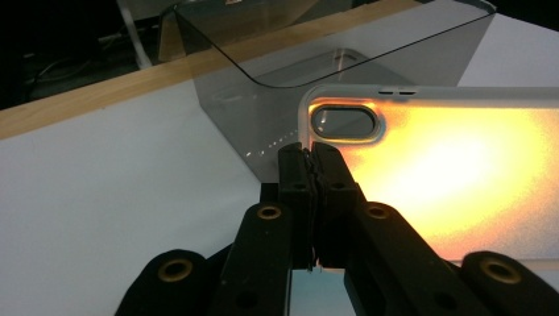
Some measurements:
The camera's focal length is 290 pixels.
the case at (450,163) vs point (152,36) nearer = the case at (450,163)
measured depth of point (131,170) = 24.6cm
farther from lens, point (512,161) or point (98,200) = point (98,200)
nearest to cam (point (28,204)|point (522,28)) = point (28,204)
depth reading for point (381,246) = 5.8cm
Euclidean the case at (450,163)–point (131,170) = 23.8cm
